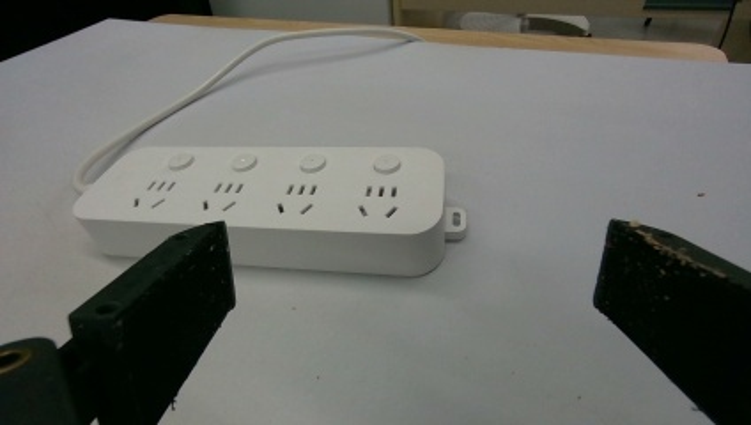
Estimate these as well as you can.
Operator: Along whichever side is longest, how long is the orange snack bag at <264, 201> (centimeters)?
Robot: not in this picture
Operator: Give a pixel on the power strip, and its distance along the optical axis in centimeters.
Robot: <266, 208>, 19.5cm
